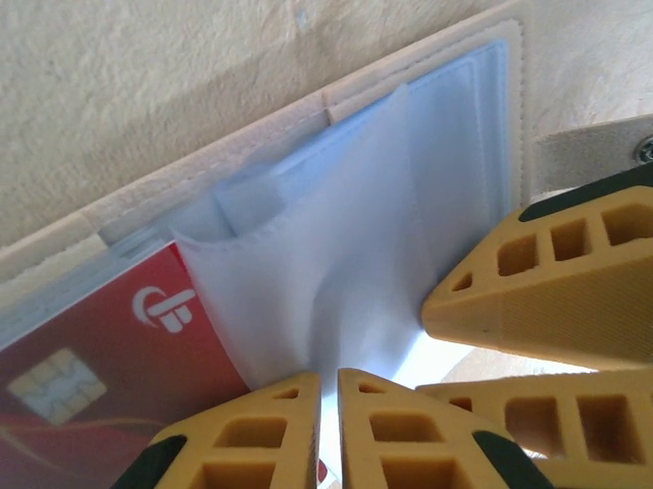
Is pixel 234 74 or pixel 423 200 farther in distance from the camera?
pixel 423 200

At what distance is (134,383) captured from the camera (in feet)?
0.212

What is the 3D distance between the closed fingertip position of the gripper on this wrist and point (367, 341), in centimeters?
1.5

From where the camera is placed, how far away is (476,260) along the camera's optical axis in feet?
0.344

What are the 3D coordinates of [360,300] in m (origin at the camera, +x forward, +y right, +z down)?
(0.094, 0.009, 0.014)

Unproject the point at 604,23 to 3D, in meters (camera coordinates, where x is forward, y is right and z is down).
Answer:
(0.126, 0.090, -0.070)

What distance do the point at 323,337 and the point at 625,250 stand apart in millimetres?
66

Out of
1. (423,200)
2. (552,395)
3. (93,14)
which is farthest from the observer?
(423,200)

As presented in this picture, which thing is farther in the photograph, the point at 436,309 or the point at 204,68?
the point at 436,309

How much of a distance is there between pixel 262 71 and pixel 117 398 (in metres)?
0.059

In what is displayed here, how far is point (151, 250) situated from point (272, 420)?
3.7 cm

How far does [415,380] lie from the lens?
0.121 metres

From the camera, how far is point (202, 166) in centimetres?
6.6

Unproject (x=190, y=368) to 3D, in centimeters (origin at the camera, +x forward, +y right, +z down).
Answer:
(7.0, -2.3, 2.2)

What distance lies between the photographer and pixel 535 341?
102 mm

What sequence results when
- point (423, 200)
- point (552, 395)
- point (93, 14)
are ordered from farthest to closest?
point (423, 200)
point (552, 395)
point (93, 14)

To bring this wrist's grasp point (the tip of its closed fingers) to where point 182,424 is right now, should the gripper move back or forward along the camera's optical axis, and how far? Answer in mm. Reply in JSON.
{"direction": "back", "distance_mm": 26}

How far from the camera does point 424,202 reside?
0.097 metres

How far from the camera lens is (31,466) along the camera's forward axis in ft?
0.190

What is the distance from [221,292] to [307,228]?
0.067 feet

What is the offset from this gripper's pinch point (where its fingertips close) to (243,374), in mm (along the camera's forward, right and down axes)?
(-15, -16, -8)

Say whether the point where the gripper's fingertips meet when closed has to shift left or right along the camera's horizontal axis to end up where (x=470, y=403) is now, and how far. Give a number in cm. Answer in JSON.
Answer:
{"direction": "right", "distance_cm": 3.0}

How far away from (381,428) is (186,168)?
0.187 feet

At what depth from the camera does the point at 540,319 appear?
0.096 m

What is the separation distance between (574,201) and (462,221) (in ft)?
0.088

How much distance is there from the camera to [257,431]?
0.073 meters
